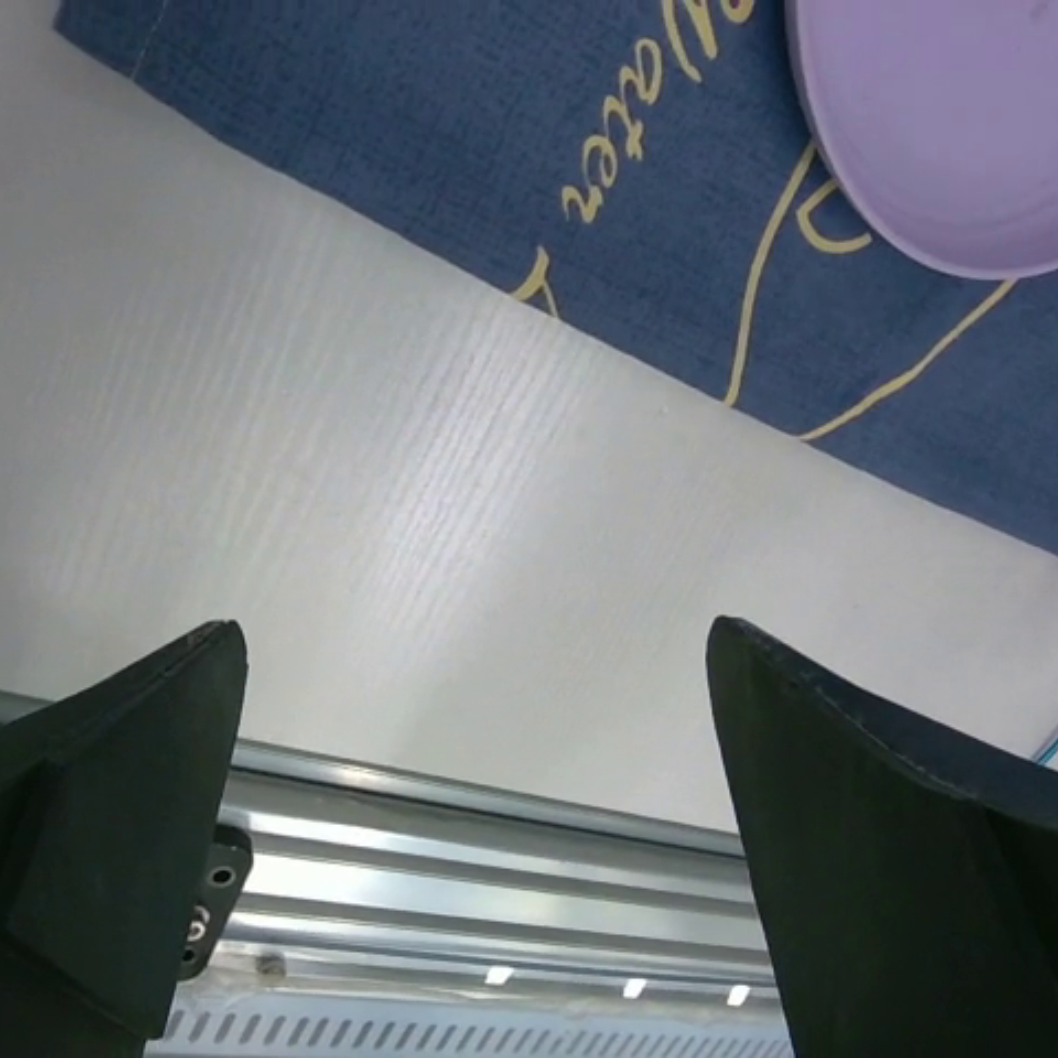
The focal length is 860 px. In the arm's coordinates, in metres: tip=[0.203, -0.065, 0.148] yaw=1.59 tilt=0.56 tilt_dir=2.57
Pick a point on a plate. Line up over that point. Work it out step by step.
Plate: pixel (988, 131)
Spot straight below the gripper: (330, 426)
Offset right in the picture ≈ 0.227 m
Offset up in the picture ≈ 0.085 m
Picture right, in the arm's axes = (cos(yaw), sin(yaw)) = (cos(1.59), sin(1.59)) = (-0.019, 1.000)
Picture up, in the arm's axes = (-sin(yaw), cos(yaw)) = (-1.000, -0.019)
Move = offset right * picture right + offset up * picture up = 0.227 * (-0.019, 1.000) + 0.085 * (-1.000, -0.019) = (-0.089, 0.225) m
New position = tip + move = (0.203, -0.065) + (-0.089, 0.225) = (0.114, 0.160) m
Length of the move = sqrt((-0.089)^2 + 0.225^2) = 0.242 m
Lined up before the move (within 0.02 m)? 0.242 >= 0.02, so no
